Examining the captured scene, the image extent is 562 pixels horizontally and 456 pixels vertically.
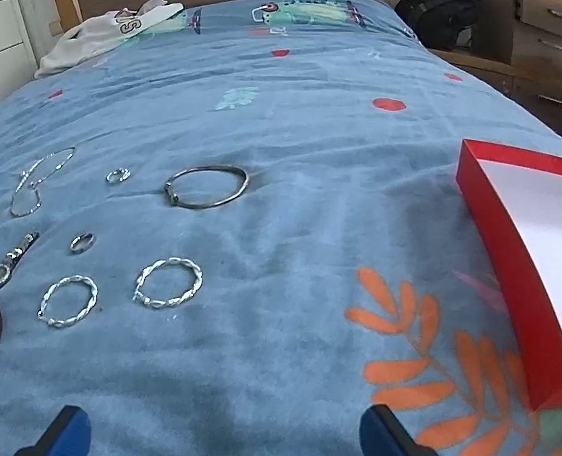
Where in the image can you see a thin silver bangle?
[208,188]

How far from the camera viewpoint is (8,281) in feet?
0.752

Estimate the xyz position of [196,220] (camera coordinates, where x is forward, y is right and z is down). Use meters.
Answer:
(0.257, -0.059, -0.006)

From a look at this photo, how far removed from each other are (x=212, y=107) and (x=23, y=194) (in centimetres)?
25.5

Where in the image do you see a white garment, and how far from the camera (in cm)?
[109, 34], 117.8 cm

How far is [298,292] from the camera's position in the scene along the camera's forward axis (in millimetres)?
196

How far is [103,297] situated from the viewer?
0.669ft

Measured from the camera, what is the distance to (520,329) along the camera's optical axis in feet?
0.544

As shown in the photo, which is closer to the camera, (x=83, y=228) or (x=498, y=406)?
(x=498, y=406)

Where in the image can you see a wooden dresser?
(528, 42)

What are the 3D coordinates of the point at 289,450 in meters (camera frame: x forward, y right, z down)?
(0.130, 0.006, 0.088)

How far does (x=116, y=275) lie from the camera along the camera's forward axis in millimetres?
218

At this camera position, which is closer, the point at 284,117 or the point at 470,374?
the point at 470,374

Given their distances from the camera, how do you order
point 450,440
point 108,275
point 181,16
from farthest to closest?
point 181,16, point 108,275, point 450,440

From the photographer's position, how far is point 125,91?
1.982ft

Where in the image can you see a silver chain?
(38, 178)

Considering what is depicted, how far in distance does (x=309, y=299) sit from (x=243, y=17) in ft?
4.210

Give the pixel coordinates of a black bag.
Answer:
[439, 14]

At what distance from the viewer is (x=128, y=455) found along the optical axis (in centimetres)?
12.9

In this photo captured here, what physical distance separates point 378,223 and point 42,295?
0.234m

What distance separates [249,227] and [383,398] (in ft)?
0.459

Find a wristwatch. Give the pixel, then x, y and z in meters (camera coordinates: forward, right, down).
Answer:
(9, 263), at (0.245, -0.219, 0.019)

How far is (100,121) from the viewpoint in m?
0.480
